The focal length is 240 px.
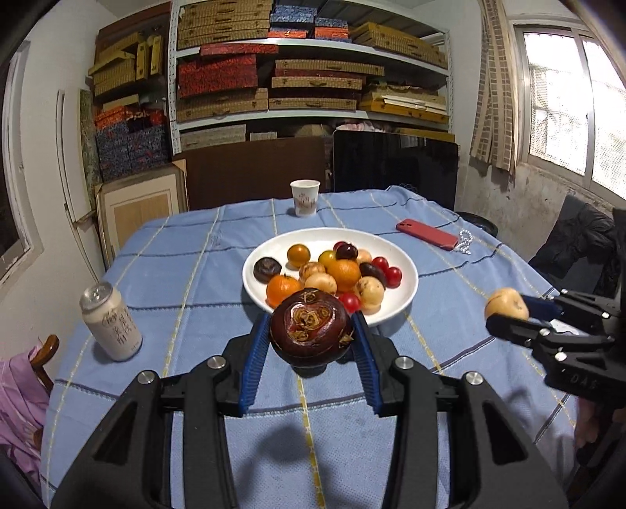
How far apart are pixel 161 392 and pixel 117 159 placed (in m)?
1.696

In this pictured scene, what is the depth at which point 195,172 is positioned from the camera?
1197 millimetres

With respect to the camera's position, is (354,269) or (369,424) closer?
(369,424)

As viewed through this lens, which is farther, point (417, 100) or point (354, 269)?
point (417, 100)

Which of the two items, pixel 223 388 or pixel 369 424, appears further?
pixel 369 424

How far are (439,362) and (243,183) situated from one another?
1.304 m

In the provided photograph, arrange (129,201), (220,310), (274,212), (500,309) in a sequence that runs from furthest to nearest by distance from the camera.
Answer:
(129,201)
(274,212)
(220,310)
(500,309)

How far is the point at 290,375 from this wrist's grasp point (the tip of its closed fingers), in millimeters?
138

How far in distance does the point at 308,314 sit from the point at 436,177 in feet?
5.725

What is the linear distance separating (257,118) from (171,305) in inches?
48.10

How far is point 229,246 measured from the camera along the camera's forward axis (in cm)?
47.2

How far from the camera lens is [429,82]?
139.2 centimetres

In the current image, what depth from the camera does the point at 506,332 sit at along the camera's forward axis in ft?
0.386

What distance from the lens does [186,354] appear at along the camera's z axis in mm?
248

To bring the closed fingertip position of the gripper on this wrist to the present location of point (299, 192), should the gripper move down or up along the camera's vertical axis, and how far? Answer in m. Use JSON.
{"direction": "up", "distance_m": 0.191}

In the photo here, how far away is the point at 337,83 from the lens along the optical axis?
1122mm

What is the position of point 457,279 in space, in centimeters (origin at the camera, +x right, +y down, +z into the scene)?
(26.2, 3.8, 36.6)

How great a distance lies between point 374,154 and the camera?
1318 millimetres

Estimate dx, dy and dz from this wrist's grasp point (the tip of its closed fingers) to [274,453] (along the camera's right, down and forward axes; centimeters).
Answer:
(-3.1, 13.6, 2.8)

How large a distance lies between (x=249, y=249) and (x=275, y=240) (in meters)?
0.072

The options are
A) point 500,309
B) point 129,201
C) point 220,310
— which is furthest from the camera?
point 129,201

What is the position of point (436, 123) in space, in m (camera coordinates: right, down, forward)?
(0.933, -0.985, 1.388)

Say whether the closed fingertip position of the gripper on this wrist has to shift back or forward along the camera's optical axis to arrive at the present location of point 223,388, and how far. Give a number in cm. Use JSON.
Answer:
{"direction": "back", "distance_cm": 6.5}

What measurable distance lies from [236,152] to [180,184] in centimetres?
36.5

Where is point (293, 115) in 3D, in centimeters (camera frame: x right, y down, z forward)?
(-9.1, -82.0, 121.3)

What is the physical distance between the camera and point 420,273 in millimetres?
387

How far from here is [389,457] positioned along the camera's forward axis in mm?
148
